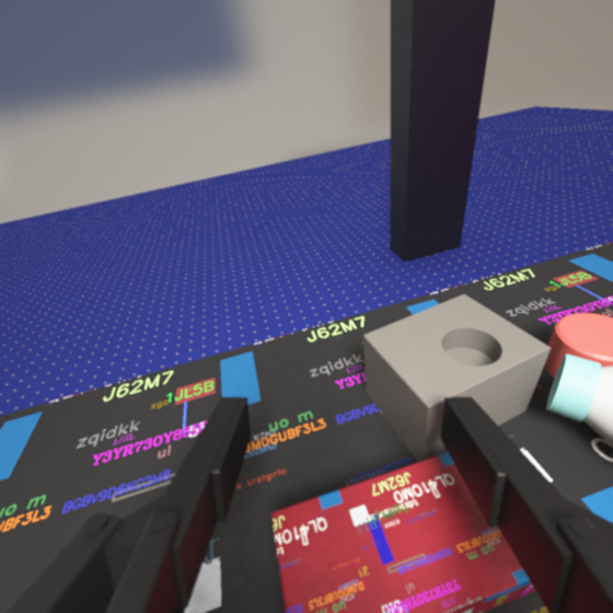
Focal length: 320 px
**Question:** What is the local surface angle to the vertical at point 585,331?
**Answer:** Around 90°.

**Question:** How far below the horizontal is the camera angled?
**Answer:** Around 36°.

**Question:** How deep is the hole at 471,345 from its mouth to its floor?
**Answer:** Around 1.4cm.

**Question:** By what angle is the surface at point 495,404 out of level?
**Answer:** Around 90°.

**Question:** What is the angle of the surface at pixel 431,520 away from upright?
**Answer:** Around 90°.

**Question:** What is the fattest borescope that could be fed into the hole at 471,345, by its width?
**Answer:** Around 2.7cm.

